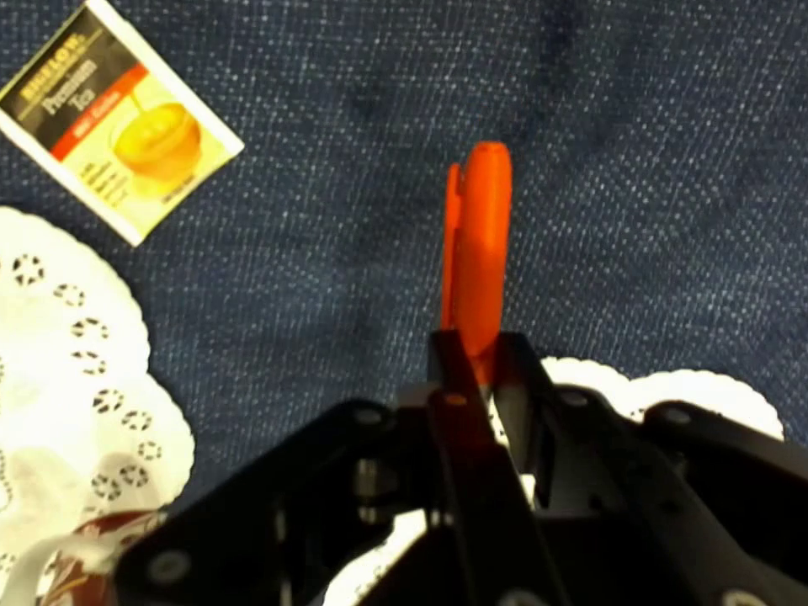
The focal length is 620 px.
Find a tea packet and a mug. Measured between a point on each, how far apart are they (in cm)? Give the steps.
Tea packet: at (115, 126), depth ~ 20.6 cm
Mug: at (98, 560), depth ~ 25.6 cm
Offset in the image plane ~ 16.7 cm
Depth offset = 25.6 - 20.6 = 5.0 cm
Straight-line distance = sqrt(offset in the image plane**2 + depth offset**2) = sqrt(16.7**2 + 5.0**2) = 17.4 cm
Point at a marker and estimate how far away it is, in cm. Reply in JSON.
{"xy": [486, 240], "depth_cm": 15.9}
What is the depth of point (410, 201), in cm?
22.6
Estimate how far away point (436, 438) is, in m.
0.108
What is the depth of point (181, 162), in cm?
21.2
